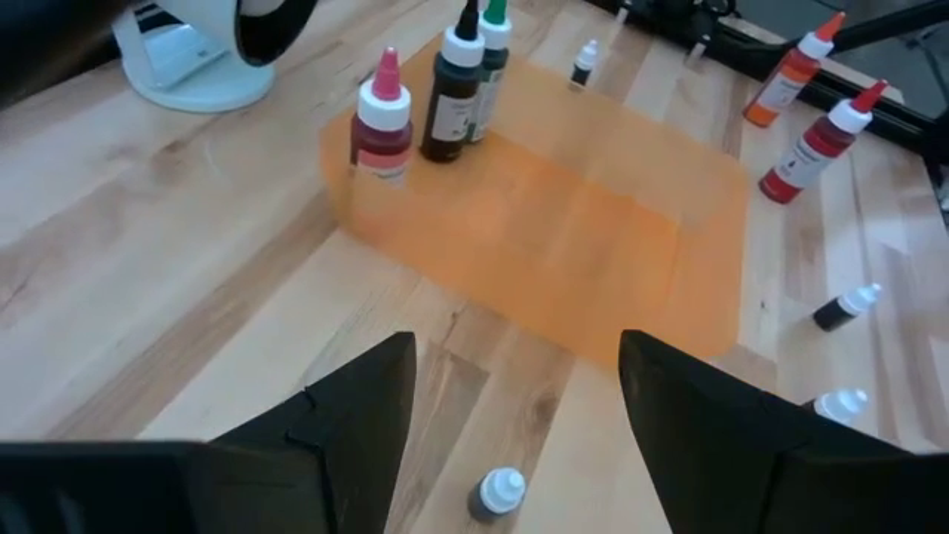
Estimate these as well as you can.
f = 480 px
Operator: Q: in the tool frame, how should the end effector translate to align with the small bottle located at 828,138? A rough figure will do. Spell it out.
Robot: two hundred eighty-eight millimetres right, twenty-four millimetres up
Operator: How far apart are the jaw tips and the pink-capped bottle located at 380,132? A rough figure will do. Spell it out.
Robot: one hundred eighty-two millimetres
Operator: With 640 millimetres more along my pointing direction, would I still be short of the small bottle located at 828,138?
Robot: no
